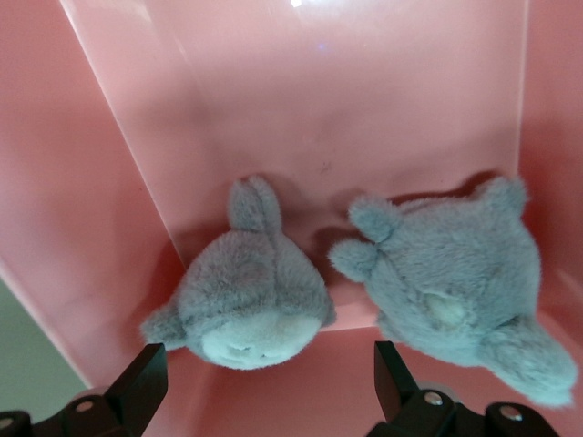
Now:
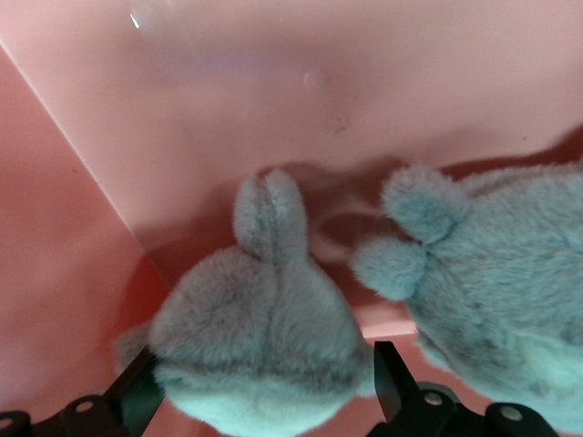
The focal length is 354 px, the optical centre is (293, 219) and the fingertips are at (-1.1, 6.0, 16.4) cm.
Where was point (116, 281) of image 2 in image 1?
[154, 270]
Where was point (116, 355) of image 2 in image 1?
[144, 334]
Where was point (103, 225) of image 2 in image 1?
[151, 227]
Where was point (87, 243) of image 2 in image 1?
[140, 240]
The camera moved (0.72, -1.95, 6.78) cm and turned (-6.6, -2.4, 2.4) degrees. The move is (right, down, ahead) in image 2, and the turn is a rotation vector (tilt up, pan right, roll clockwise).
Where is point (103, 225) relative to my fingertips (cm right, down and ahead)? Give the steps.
Match in image 1: (151, 227)
Lens distortion: small
Corrected for the turn = (151, 227) rotated by (6.6, 2.4, -2.4) degrees = (167, 192)
Shift in x = 167 - 103 = 64 px
Pixels from centre = 167 - 293 = -126 px
Depth = (focal length × move right - pixels from centre × move ahead) / shift = (354 × 0.72 - (-126) × 6.78) / 64 = (254.88 - (-854.28)) / 64 = 1109.16 / 64 = 17.3 cm
Right of the camera = (x - centre x) × depth / focal length = (103 - 293) × 17.3 / 354 = -9.3 cm
Down from the camera = (y - centre y) × depth / focal length = (225 - 219) × 17.3 / 354 = 0.3 cm
Offset = (right, down, depth) - fingertips = (-9.3, 0.3, 17.3) - (-1.1, 6.0, 16.4) = (-8.2, -5.7, 0.9) cm
If I closed now, would that point be between the fingertips? no
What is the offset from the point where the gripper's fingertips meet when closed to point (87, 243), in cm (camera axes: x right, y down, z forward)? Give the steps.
Match in image 1: (140, 240)
Lens distortion: small
Corrected for the turn = (140, 240) rotated by (6.6, 2.4, -2.4) degrees = (158, 205)
Shift in x = 158 - 87 = 71 px
Pixels from centre = 158 - 293 = -135 px
Depth = (focal length × move right - pixels from centre × move ahead) / shift = (354 × 0.72 - (-135) × 6.78) / 71 = (254.88 - (-915.3)) / 71 = 1170.18 / 71 = 16.5 cm
Right of the camera = (x - centre x) × depth / focal length = (87 - 293) × 16.5 / 354 = -9.6 cm
Down from the camera = (y - centre y) × depth / focal length = (243 - 219) × 16.5 / 354 = 1.1 cm
Offset = (right, down, depth) - fingertips = (-9.6, 1.1, 16.5) - (-1.1, 6.0, 16.4) = (-8.5, -4.9, 0.1) cm
If I closed now, would that point be between the fingertips? no
